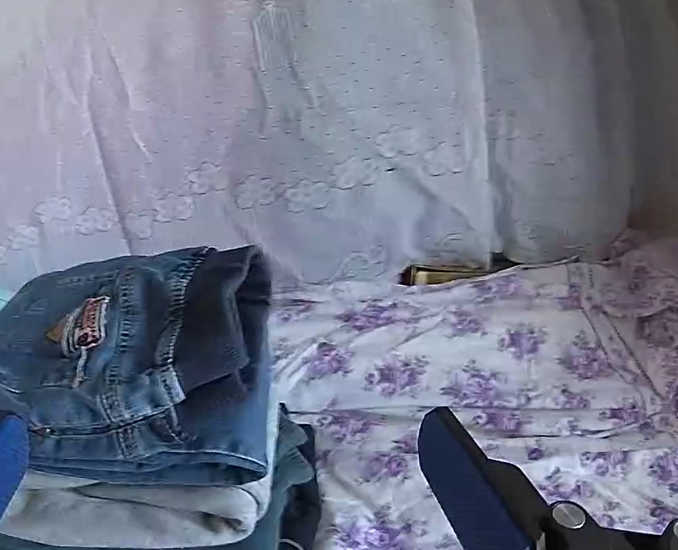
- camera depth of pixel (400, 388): 19.1 inches
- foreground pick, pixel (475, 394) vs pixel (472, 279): Pixel (475, 394)
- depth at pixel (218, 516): 10.1 inches
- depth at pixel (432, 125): 21.2 inches
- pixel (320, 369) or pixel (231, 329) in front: Pixel (231, 329)
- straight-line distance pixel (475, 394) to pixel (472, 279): 5.8 inches
